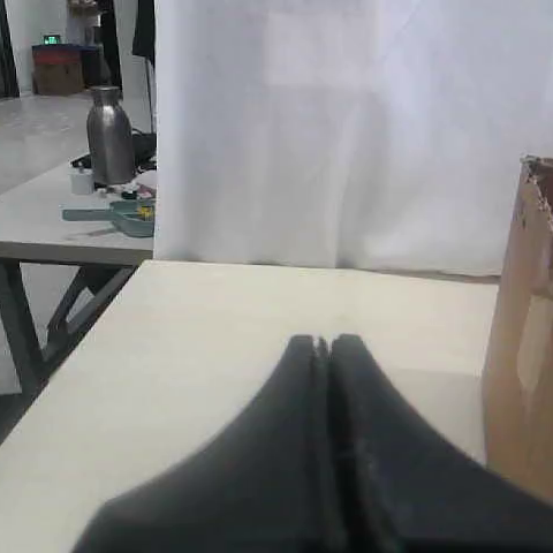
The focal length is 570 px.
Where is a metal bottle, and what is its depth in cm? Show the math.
Pixel: (108, 126)
Endpoints: (103, 87), (115, 184)
Apparent size = sqrt((115 - 103)^2 + (184 - 87)^2) = 98 px
Real size ≈ 18.8 cm
Distance = focal length * real size / apparent size = 570 * 18.8 / 98 = 109.3 cm
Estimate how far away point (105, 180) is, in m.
1.106
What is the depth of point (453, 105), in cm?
66.4
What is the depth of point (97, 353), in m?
0.529
